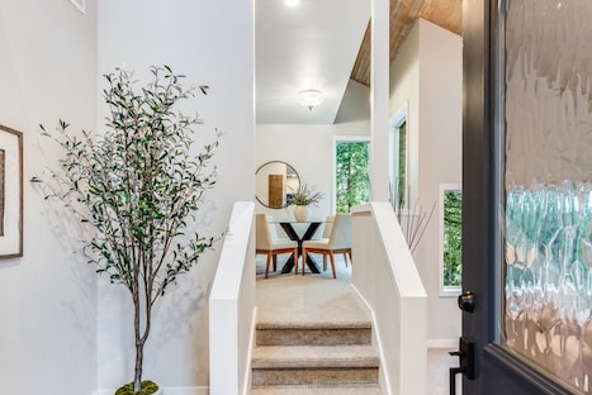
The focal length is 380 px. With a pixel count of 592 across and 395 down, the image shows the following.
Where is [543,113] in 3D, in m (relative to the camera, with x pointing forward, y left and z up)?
(0.76, -0.50, 0.17)

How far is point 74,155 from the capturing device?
2356 mm

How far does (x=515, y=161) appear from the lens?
845 mm

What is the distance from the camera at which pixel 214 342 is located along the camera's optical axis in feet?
6.49

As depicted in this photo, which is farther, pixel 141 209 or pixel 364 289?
pixel 364 289

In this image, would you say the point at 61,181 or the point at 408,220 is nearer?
the point at 61,181

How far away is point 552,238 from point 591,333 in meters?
0.19

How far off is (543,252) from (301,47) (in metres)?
4.11

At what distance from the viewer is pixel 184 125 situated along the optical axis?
2.78 metres

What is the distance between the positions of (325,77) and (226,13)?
2.42 metres

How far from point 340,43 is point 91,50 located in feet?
8.29

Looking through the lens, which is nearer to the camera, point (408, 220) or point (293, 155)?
point (408, 220)

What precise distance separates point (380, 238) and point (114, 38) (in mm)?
2370

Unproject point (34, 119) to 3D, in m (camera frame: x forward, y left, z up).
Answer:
(2.25, 1.45, 0.43)

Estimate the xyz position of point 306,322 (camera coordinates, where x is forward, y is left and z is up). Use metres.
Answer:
(2.70, -0.08, -0.91)

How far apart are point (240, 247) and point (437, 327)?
2.80 meters

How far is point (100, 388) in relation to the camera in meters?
2.70

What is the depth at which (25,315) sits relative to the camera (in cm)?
208

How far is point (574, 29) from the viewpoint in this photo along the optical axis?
2.24 feet

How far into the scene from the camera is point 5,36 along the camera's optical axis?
2066 millimetres

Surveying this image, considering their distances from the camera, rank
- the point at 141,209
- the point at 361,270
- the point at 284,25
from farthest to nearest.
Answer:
the point at 284,25
the point at 361,270
the point at 141,209

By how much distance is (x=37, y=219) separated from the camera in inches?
88.5

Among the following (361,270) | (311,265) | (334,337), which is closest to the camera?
(334,337)
